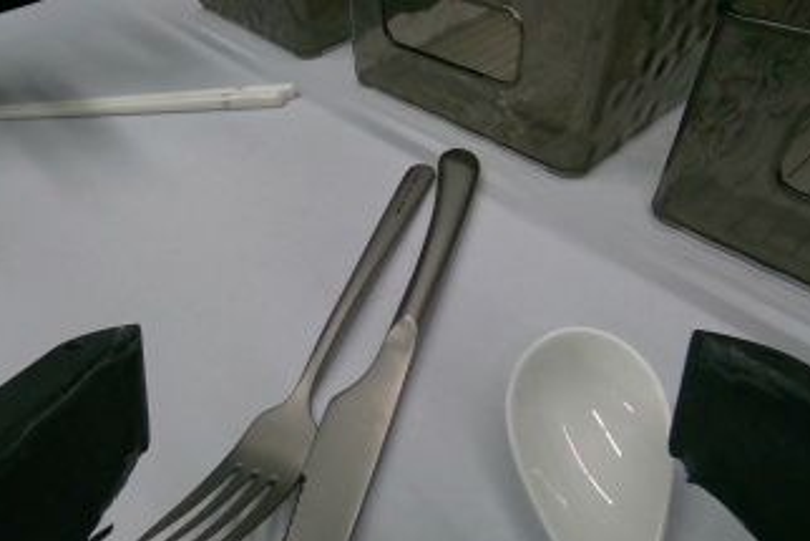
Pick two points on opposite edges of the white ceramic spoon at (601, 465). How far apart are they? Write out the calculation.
Actual size ≈ 3.6 cm
Edges: (519, 465), (670, 465)
Size in the image = 670 - 519 = 151 px
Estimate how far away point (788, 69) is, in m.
0.153
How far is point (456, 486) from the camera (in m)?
0.150
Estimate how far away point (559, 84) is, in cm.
21.1
